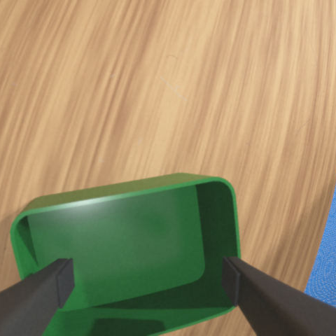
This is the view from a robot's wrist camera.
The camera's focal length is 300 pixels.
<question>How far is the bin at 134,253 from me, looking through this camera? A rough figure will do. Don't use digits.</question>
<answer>twenty centimetres</answer>
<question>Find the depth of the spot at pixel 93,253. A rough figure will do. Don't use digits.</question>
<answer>nineteen centimetres</answer>
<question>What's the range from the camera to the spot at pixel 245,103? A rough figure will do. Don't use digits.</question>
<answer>twenty-two centimetres</answer>
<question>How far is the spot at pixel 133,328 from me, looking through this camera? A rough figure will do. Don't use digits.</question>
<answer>sixteen centimetres</answer>
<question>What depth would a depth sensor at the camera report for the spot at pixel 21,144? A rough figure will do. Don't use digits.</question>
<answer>seventeen centimetres</answer>
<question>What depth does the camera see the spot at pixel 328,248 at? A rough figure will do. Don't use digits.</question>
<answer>one hundred nineteen centimetres</answer>
